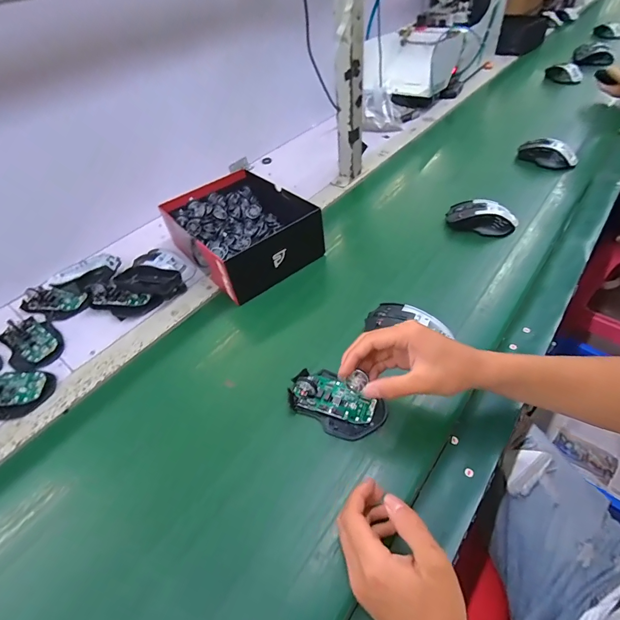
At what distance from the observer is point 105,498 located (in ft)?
1.34

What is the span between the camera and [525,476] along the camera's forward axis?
0.50 meters

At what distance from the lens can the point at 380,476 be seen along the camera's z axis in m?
0.39

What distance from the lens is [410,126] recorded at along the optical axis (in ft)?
3.23

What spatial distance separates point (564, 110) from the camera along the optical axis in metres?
1.14

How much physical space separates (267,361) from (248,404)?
0.08 meters

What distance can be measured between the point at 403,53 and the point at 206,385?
1188 millimetres

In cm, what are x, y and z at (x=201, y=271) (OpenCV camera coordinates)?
(-19.3, -6.8, 64.8)

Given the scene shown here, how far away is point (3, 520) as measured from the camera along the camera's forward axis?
391 millimetres

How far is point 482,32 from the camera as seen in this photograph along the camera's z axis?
1136 mm

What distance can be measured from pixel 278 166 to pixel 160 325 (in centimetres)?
53.6

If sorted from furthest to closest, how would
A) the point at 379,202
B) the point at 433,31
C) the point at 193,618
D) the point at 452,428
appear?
the point at 433,31
the point at 379,202
the point at 452,428
the point at 193,618

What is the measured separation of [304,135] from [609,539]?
1.00m

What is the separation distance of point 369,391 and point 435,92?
99.5cm

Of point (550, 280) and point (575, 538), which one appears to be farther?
point (550, 280)

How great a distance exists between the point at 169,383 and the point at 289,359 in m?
0.19

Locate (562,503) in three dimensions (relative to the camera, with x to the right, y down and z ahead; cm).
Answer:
(32.4, 24.9, 46.8)

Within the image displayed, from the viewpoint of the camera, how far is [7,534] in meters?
0.38

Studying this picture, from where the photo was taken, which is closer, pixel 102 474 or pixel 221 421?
pixel 102 474

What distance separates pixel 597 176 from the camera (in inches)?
28.97

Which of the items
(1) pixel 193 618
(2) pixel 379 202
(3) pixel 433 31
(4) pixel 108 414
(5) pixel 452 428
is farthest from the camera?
(3) pixel 433 31

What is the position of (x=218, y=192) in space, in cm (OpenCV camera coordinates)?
(-18.2, -23.4, 72.7)

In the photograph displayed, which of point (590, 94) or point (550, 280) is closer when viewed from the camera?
point (550, 280)
